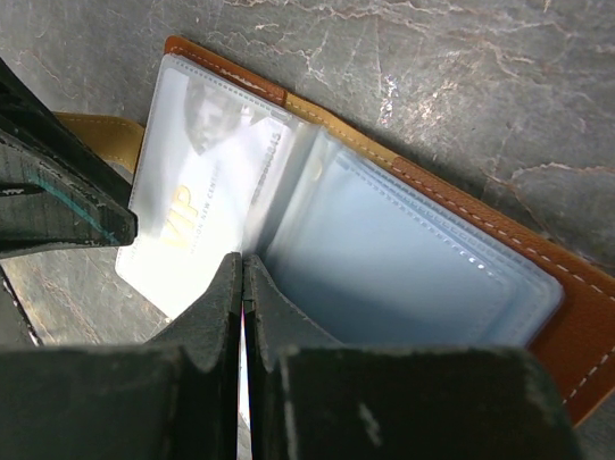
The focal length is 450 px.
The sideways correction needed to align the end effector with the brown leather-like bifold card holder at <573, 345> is seven centimetres to the right.
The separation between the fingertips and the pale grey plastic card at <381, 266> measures five centimetres.
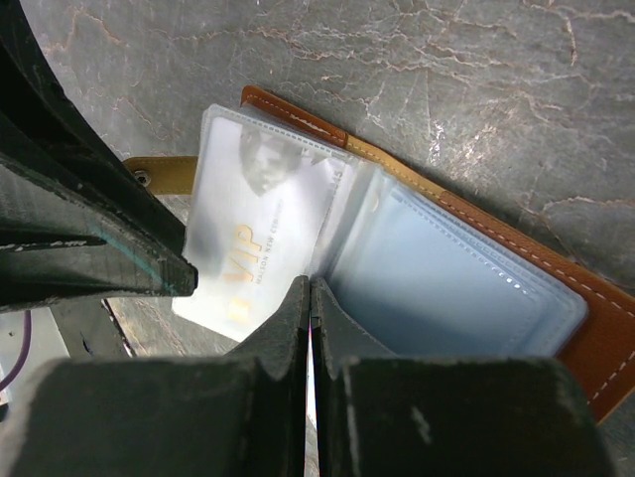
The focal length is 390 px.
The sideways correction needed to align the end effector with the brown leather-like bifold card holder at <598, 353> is seven centimetres to the right.
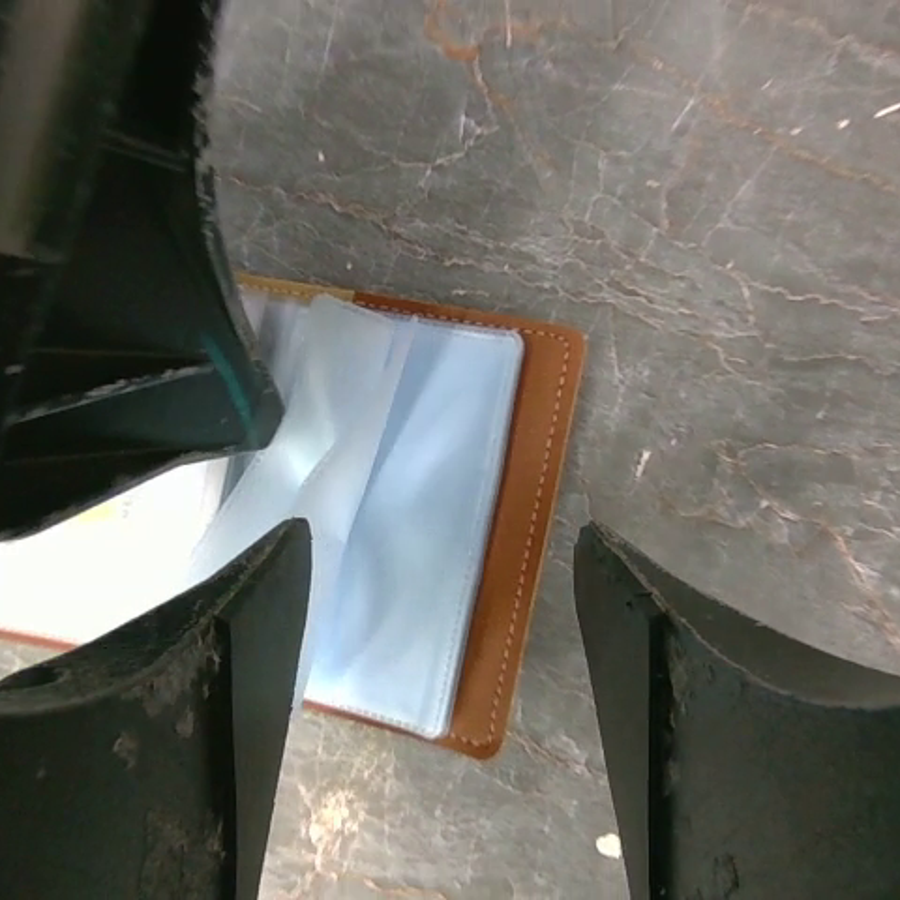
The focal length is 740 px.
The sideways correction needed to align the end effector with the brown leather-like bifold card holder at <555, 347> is three centimetres to the right.
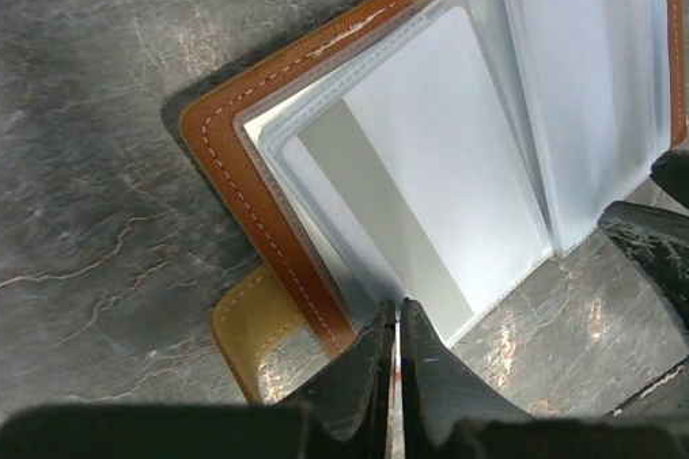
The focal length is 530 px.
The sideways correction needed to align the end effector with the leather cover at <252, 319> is three centimetres to the left.
